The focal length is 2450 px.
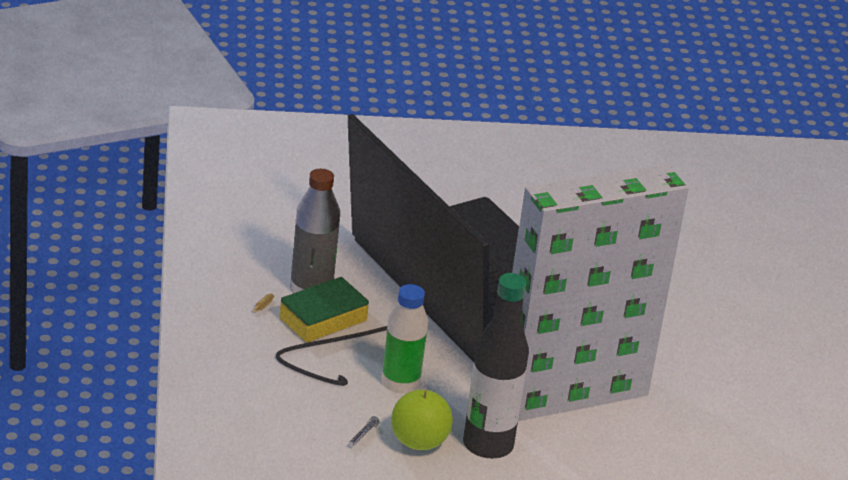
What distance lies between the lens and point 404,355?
9.397ft

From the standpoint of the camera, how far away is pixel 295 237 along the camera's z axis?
299.7 cm

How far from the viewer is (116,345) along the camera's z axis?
13.850 feet

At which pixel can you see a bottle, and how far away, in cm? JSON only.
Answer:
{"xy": [405, 341], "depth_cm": 285.2}

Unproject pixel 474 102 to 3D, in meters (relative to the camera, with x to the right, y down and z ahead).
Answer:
(0.103, -0.280, 4.997)

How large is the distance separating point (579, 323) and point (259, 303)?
419mm

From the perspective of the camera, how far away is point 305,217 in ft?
9.730

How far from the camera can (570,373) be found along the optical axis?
2865 mm

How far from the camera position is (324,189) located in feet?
9.680

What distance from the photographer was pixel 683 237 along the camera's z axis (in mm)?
3227

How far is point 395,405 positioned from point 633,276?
0.311m

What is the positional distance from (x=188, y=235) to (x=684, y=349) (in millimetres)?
644

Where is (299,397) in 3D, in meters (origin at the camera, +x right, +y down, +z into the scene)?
(-0.146, 0.185, 2.871)

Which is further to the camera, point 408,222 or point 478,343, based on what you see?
point 408,222

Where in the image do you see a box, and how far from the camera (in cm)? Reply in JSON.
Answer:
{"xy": [595, 285], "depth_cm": 279.9}

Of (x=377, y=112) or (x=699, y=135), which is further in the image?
(x=377, y=112)

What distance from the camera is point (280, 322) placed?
2987mm

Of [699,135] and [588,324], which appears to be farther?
[699,135]

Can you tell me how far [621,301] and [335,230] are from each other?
0.378 meters
